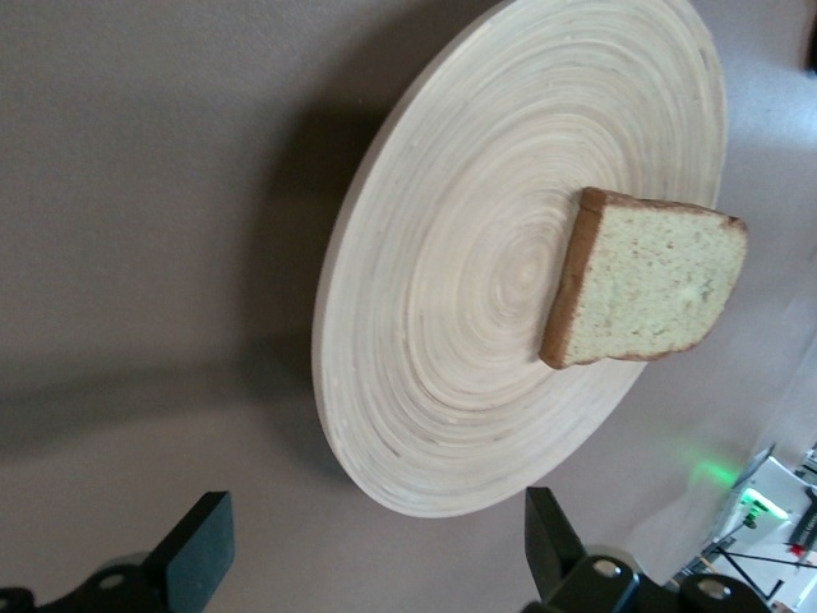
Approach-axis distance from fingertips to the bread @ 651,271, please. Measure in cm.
About 16.2 centimetres, forward only.
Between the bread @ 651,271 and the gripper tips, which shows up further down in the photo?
In the photo, the gripper tips appear further down.
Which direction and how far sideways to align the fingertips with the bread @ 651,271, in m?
0.165 metres right or so.
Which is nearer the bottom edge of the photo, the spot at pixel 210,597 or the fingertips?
The spot at pixel 210,597 is closer to the bottom edge than the fingertips.
